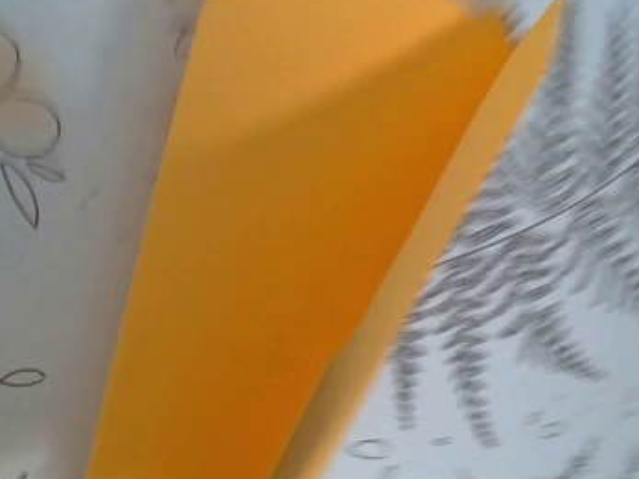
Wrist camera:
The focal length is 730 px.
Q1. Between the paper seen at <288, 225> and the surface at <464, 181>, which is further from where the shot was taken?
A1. surface at <464, 181>

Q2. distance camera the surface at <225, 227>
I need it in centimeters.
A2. 12.6

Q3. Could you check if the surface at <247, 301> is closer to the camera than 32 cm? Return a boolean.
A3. true

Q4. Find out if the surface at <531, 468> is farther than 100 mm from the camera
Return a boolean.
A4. true

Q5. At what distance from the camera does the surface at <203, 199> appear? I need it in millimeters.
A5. 125

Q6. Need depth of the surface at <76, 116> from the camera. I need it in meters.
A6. 0.115

